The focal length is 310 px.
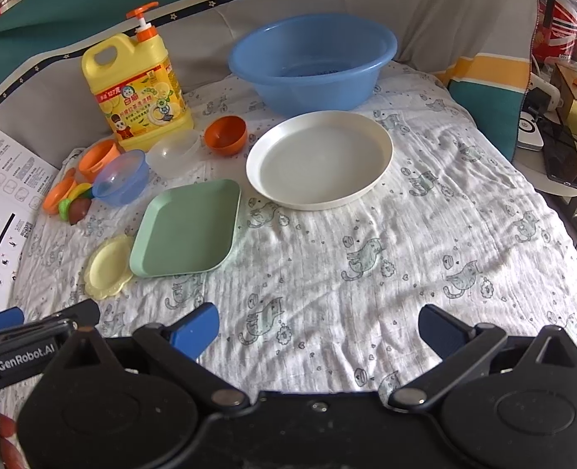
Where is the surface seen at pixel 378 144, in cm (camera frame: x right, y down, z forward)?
(11.9, -12.0, 39.1)

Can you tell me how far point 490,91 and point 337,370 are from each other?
1.640 ft

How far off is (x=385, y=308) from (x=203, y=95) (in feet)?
1.71

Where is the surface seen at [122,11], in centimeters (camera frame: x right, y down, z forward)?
(-36.4, -46.2, 45.4)

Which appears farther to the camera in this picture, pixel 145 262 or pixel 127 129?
pixel 127 129

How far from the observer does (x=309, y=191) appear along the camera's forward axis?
0.37 meters

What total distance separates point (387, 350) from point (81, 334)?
0.751 feet

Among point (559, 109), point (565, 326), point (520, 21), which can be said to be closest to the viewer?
point (565, 326)

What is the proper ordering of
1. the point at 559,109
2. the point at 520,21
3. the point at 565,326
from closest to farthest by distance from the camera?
1. the point at 565,326
2. the point at 520,21
3. the point at 559,109

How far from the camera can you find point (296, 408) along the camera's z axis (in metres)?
0.06

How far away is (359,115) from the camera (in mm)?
411

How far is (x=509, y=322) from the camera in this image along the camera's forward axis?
0.22 metres

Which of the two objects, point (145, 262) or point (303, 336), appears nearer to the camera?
point (303, 336)

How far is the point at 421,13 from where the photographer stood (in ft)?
1.48

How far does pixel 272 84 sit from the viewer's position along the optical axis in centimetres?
38.4

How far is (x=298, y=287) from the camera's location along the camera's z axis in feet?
0.97

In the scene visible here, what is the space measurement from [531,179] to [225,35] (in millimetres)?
634

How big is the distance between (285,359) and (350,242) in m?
0.13

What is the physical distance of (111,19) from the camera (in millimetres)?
469

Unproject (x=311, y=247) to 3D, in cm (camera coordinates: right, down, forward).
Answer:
(2.4, 1.3, 31.8)

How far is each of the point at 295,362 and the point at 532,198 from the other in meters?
0.33

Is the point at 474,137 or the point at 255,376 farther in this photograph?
the point at 474,137

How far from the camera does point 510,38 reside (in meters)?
0.33
